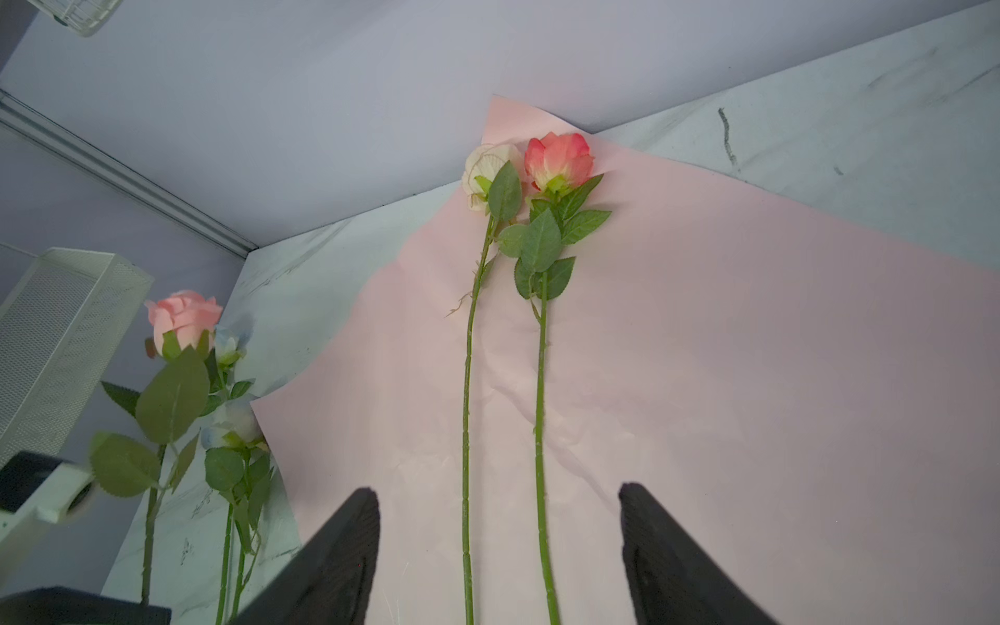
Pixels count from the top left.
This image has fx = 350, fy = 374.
1. With x right, y down, z forward as the camera axes, give the position of the pink-red bloom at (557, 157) relative to the gripper's fingertips in inches.
(2.5, -7.2, 9.8)
